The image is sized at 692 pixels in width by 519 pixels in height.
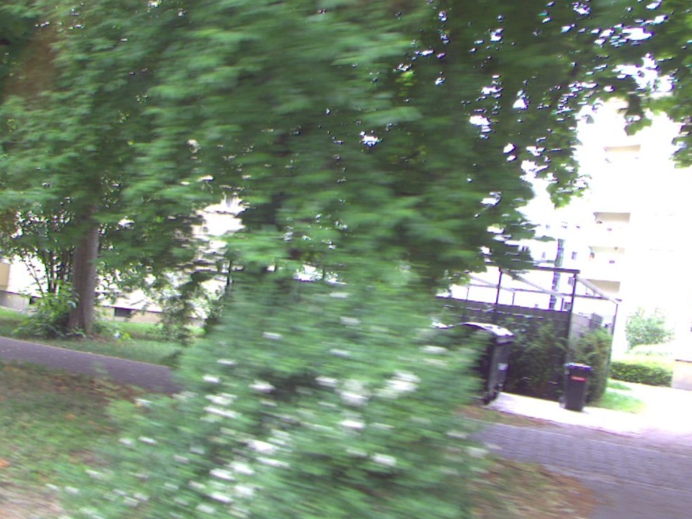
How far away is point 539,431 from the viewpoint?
1033 cm

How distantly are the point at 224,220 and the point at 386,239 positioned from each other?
1.12 metres

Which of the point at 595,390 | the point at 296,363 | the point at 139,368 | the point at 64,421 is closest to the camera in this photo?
the point at 296,363

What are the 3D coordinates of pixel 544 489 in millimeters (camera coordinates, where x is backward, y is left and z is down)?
(-6507, -1843, 2064)

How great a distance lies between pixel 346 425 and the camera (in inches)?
116

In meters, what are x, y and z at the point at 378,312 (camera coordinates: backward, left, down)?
(-3.39, -0.15, 0.25)

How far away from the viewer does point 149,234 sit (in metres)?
5.98

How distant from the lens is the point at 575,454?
8.83 meters

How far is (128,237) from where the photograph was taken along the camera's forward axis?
213 inches

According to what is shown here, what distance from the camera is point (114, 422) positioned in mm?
6553

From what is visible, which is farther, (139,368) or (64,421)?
(139,368)

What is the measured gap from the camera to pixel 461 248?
13.7 feet

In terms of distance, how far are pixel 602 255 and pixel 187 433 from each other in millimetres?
57448

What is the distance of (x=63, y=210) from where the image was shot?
215 inches

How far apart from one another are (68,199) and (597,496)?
5.41m

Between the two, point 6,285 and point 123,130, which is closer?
point 123,130

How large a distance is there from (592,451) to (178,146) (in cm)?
736

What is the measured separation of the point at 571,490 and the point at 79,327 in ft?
37.5

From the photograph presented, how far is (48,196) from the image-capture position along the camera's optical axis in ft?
16.2

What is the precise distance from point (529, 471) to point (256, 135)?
505cm

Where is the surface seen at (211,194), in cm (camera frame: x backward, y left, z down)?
(-389, 76, -35)

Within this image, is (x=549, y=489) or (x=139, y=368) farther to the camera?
(x=139, y=368)

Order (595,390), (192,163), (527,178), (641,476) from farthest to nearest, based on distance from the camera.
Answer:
(595,390) → (641,476) → (527,178) → (192,163)
